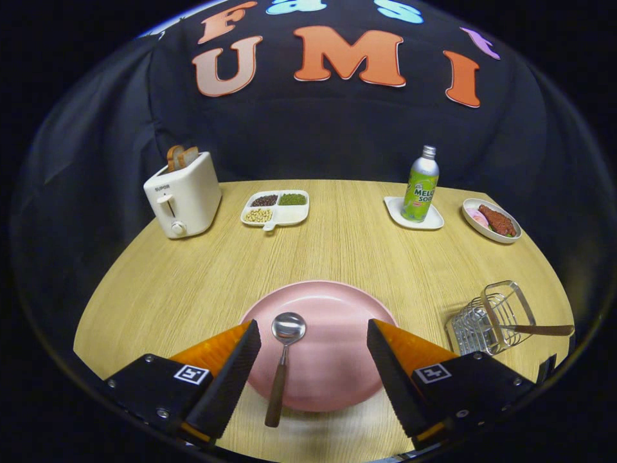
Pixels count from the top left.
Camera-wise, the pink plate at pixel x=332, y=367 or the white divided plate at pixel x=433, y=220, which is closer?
the pink plate
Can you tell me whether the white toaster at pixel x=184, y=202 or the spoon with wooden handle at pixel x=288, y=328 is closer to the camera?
the spoon with wooden handle
